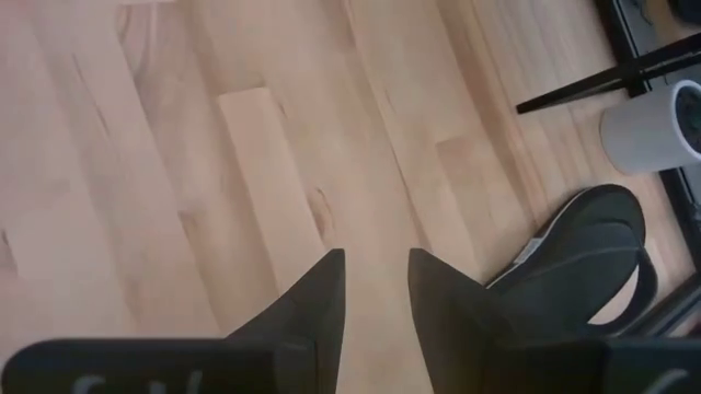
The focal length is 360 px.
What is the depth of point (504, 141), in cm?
37.7
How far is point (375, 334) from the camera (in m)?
0.289
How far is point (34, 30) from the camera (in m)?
0.234
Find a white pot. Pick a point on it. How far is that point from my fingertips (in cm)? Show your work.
Where the fingertips would meet: at (382, 259), depth ≈ 10.9 cm
White pot: at (657, 130), depth ≈ 38.6 cm
Forward = object depth - fingertip depth = 38.6 - 10.9 = 27.7 cm
Right of the fingertips ≈ 32.9 cm
Down from the fingertips ≈ -9.3 cm
Total distance = √(forward² + right² + down²) = √(27.7² + 32.9² + (-9.3)²) = 44.0 cm
